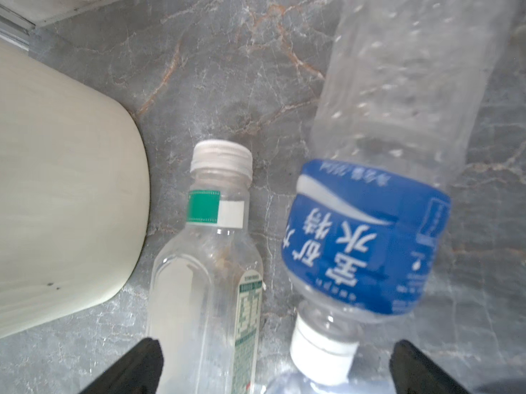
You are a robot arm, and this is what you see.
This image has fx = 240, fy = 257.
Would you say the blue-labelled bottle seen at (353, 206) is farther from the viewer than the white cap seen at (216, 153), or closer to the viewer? closer
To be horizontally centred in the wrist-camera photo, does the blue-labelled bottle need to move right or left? left
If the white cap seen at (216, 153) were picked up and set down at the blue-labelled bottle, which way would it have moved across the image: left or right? right
